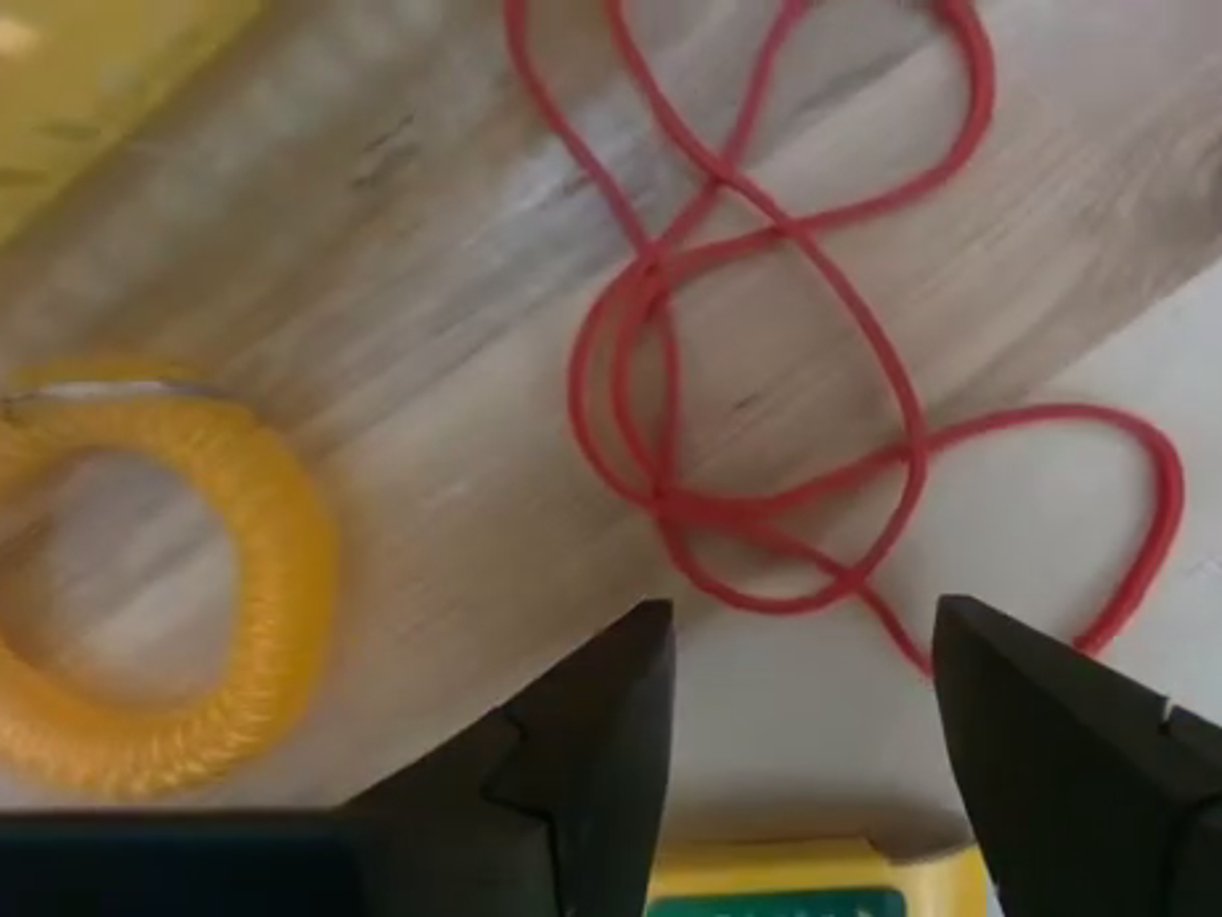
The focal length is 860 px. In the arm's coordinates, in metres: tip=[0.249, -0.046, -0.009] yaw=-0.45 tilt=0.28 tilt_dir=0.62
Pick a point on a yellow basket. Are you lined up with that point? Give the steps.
Yellow basket: pixel (22, 78)
Spot straight below the gripper: (812, 630)
Gap right in the image ≈ -0.079 m
Gap up in the image ≈ 0.060 m
Image right, in the arm's axes = (cos(yaw), sin(yaw)) = (cos(-0.45), sin(-0.45)) = (0.900, -0.435)
Image up, in the arm's axes = (-sin(yaw), cos(yaw)) = (0.435, 0.900)
Move = gap right × image right + gap up × image up = -0.079 × (0.900, -0.435) + 0.060 × (0.435, 0.900) = (-0.045, 0.088) m
New position = tip + move = (0.249, -0.046) + (-0.045, 0.088) = (0.204, 0.042) m
Length of the move = √((-0.045)² + 0.088²) = 0.099 m
Lined up (within 0.02 m)? 0.099 ≥ 0.02, so no
